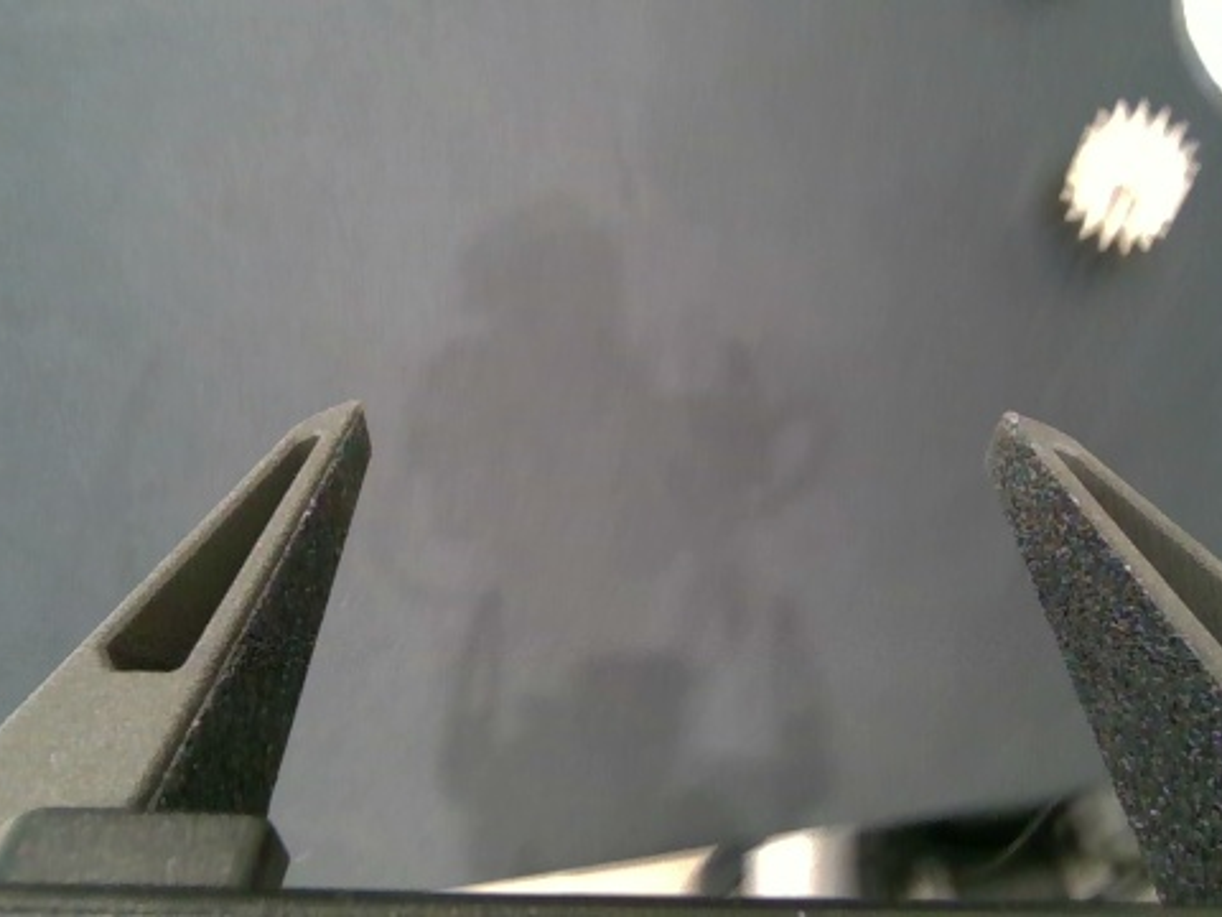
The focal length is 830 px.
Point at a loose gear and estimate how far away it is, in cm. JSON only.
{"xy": [1131, 174], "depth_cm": 30.9}
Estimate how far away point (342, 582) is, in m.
0.29
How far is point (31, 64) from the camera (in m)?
0.33
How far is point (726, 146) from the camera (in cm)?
33.0
